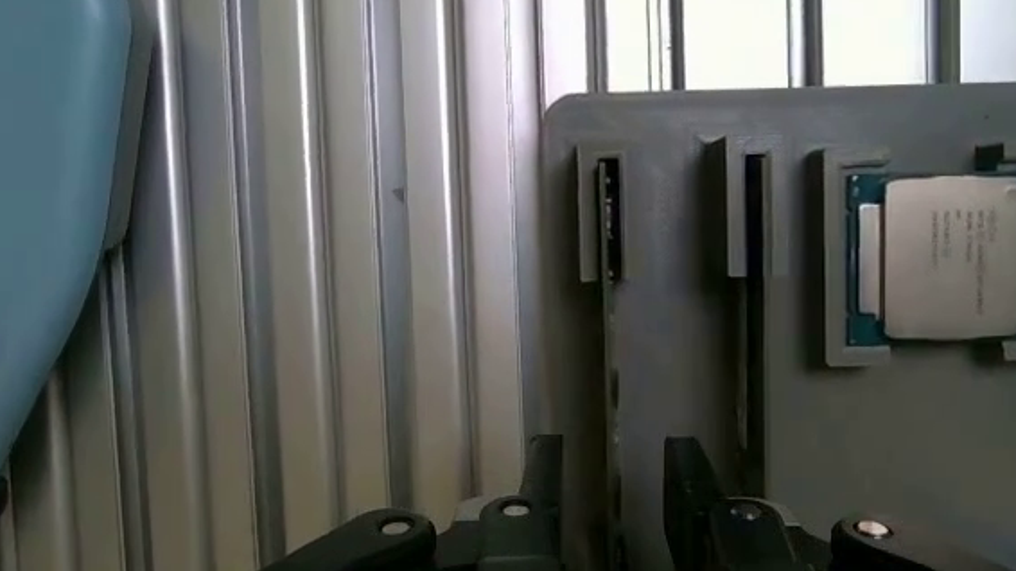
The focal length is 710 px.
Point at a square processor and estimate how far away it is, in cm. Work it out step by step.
Position in the image: (946, 248)
Edge pixels: (945, 176), (949, 339)
Size in pixels = sqrt((949 - 945)**2 + (339 - 176)**2) = 163 px
Physical size ~ 4.3 cm
Distance from the camera = focal length * physical size / size in pixels = 710 * 4.3 / 163 = 18.7 cm
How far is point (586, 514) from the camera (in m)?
0.20
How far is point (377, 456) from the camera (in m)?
0.21
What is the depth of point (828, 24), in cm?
20.2
